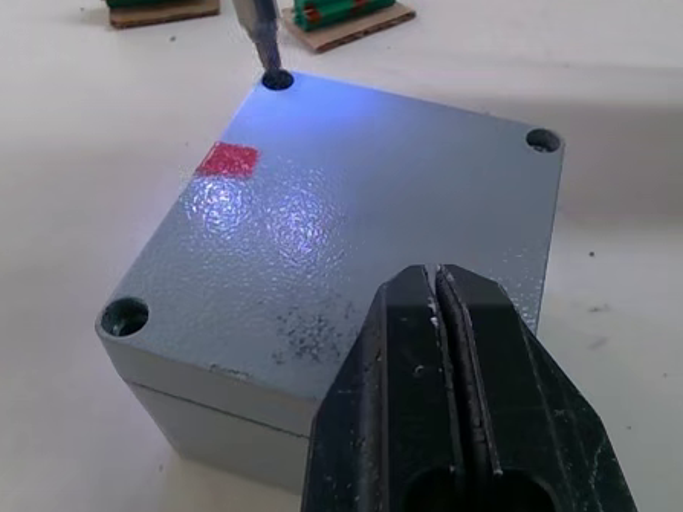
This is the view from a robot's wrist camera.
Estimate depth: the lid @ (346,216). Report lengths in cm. Estimated at 12.1 centimeters.
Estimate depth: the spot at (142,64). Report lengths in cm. Estimated at 23.3 centimeters.
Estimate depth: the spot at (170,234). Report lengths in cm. Estimated at 11.5 centimeters.
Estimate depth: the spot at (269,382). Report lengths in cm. Estimated at 9.8 centimeters.
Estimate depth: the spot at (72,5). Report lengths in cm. Estimated at 25.5 centimeters.
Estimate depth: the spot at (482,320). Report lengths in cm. Estimated at 7.7 centimeters.
